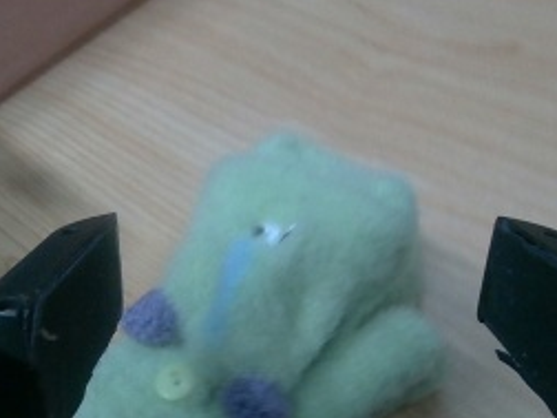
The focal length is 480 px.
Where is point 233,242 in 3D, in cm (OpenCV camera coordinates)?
(-1.3, 0.9, 13.2)

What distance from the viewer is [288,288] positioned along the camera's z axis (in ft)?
0.404

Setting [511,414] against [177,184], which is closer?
[511,414]

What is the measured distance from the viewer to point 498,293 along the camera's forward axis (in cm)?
9.1

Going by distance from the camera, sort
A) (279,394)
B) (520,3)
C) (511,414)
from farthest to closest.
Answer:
(520,3), (511,414), (279,394)

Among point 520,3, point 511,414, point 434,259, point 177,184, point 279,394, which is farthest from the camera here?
point 520,3

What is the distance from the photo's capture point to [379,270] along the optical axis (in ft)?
0.415

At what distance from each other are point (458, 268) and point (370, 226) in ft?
0.204

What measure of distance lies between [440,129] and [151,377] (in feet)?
0.511

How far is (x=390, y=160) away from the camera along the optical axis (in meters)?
0.205

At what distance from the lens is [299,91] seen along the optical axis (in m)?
0.239

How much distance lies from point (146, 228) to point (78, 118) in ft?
0.303

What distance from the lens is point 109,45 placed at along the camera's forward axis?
0.950 ft

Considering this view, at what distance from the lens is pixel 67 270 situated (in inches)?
2.82

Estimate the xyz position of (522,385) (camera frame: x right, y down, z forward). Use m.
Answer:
(0.073, 0.053, 0.145)

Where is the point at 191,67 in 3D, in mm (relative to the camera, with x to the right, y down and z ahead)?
(-48, -78, 264)

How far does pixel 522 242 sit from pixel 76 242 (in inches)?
3.04

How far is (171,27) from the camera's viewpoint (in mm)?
292

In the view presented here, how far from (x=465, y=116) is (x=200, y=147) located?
11.9 centimetres

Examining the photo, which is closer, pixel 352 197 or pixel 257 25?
pixel 352 197

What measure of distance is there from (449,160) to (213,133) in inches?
4.19

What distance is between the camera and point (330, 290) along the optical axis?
12.6 cm

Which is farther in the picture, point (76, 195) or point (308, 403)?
point (76, 195)
